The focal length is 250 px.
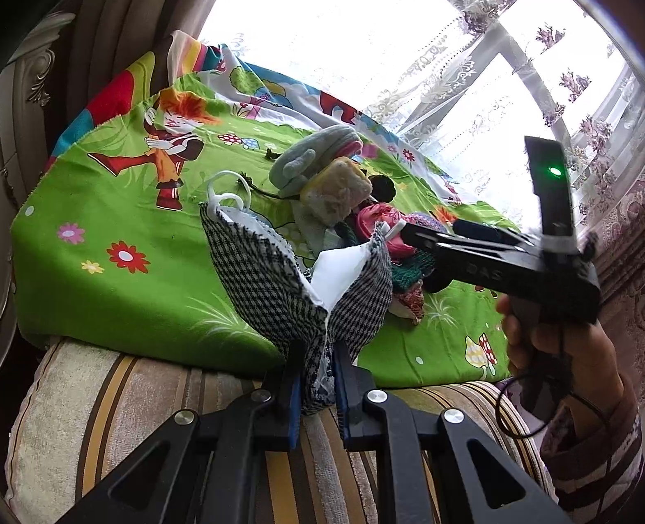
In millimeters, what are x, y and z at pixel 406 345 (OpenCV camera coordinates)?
(88, 85, 241)

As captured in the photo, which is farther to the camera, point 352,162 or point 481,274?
point 352,162

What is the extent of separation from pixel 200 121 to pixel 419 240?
36.1cm

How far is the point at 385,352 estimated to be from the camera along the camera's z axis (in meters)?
0.222

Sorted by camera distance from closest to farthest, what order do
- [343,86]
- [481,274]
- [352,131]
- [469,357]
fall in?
[481,274] < [352,131] < [469,357] < [343,86]

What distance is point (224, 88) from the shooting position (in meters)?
0.408

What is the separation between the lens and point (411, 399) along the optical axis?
0.586ft

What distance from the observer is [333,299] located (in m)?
0.108

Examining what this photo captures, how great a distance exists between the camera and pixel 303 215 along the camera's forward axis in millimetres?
262

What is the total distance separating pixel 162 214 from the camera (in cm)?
19.1

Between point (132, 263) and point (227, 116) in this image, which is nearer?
point (132, 263)

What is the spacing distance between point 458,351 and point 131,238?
0.372m

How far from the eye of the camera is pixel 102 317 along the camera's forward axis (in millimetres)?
107

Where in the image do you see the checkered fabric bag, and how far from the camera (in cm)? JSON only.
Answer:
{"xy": [279, 276], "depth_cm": 9.3}

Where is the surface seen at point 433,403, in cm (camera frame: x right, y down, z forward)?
(9.6, 11.8, 17.6)

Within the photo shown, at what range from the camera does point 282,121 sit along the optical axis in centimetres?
45.7

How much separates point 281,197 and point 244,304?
184mm

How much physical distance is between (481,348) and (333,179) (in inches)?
12.43
